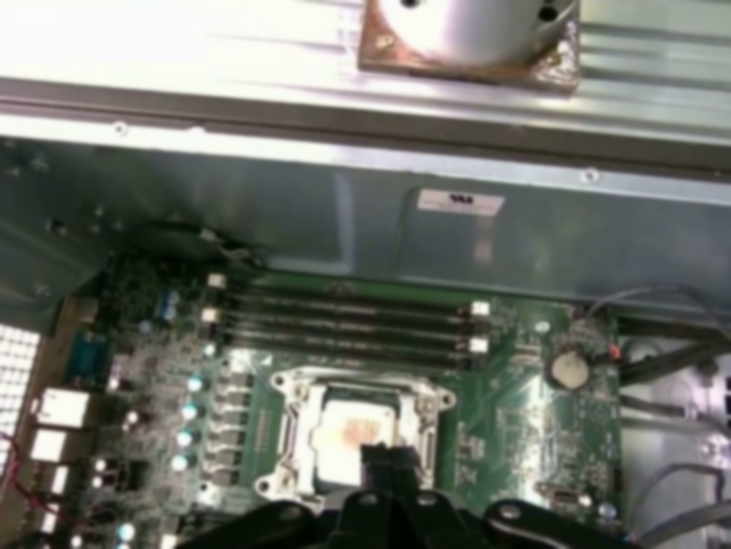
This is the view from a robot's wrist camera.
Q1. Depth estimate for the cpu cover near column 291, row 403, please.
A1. 25.7 cm

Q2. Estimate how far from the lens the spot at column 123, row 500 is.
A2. 24.6 cm

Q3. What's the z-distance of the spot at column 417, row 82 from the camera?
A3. 34.5 cm

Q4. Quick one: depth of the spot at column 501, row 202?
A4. 17.1 cm

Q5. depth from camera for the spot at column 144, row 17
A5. 36.0 cm

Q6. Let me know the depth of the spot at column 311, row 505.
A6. 24.5 cm

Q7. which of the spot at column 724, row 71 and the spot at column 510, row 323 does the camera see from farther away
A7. the spot at column 724, row 71

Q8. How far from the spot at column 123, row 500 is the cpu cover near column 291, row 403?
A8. 10.2 cm

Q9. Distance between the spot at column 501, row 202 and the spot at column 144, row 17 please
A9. 33.5 cm

